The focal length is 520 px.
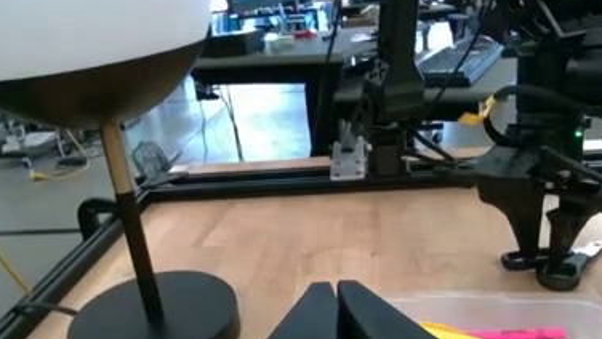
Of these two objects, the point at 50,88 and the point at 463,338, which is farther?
the point at 463,338

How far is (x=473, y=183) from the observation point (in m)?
0.74

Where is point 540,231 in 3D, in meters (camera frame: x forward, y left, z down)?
(0.542, -0.249, 0.065)

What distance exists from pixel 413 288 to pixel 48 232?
105.95 inches

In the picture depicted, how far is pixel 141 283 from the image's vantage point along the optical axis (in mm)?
445

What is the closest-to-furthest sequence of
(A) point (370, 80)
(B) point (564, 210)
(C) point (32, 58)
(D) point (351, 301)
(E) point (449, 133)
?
(D) point (351, 301)
(C) point (32, 58)
(B) point (564, 210)
(A) point (370, 80)
(E) point (449, 133)

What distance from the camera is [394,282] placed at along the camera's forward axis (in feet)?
1.72

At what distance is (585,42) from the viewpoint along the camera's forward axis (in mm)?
420

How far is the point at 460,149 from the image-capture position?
0.85 metres

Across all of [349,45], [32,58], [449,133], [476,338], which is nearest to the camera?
[32,58]

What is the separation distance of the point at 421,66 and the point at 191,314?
824 millimetres

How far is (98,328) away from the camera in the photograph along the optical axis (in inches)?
17.60

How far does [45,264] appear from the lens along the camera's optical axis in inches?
94.38

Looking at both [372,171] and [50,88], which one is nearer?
[50,88]

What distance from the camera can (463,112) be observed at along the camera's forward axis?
1037 mm

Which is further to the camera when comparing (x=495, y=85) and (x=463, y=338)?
(x=495, y=85)

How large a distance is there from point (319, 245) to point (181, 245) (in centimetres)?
17.6

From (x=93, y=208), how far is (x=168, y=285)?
28.6 centimetres

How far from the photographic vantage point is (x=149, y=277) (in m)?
0.45

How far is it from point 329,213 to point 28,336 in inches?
15.31

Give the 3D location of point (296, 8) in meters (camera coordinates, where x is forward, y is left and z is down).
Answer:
(1.470, 0.012, -0.443)

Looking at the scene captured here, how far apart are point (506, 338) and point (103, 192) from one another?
319.5 cm

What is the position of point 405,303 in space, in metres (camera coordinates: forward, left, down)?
(0.476, -0.097, 0.124)
